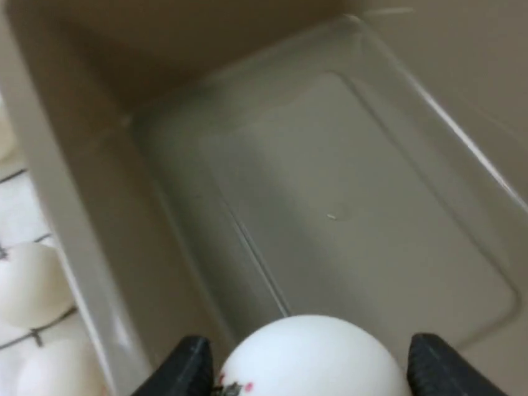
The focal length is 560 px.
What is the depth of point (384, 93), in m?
0.322
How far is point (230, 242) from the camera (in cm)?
28.4
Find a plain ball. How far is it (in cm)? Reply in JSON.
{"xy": [313, 391], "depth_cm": 9.3}
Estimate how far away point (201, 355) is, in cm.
10.7
